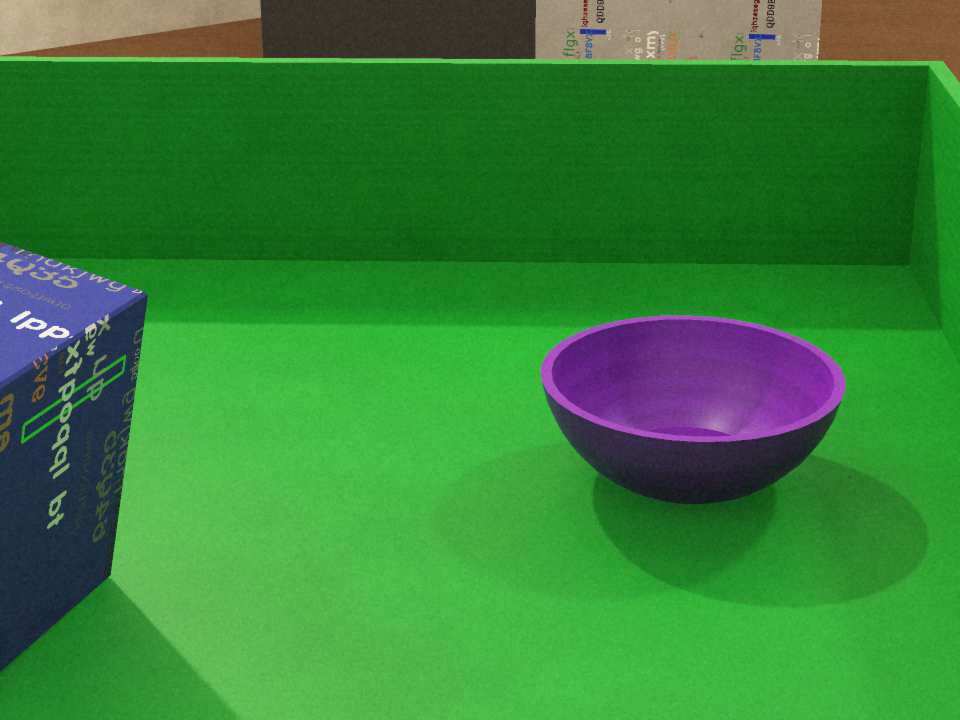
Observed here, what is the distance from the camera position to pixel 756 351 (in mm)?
518

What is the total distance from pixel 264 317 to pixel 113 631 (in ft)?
0.626

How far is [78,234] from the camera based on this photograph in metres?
0.650

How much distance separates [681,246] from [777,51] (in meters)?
1.565

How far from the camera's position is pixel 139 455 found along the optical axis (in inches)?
20.19

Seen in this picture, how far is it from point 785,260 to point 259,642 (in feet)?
0.951

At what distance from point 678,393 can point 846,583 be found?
0.094 metres

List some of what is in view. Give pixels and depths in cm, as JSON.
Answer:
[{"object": "bowl", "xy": [691, 399], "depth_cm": 52.3}]

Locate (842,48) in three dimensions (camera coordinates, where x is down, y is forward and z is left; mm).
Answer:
(-615, 3611, -715)

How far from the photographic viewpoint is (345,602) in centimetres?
44.1

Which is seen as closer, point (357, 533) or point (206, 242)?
point (357, 533)

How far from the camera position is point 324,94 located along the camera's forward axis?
24.65 inches

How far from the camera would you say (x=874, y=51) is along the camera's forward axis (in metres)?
3.589

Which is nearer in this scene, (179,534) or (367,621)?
(367,621)

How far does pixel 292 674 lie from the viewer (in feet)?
1.356

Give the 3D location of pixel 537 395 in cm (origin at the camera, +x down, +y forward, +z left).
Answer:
(1.1, 54.8, -1.7)

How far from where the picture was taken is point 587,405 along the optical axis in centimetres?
51.0

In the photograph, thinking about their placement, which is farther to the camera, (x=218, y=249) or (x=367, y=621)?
(x=218, y=249)
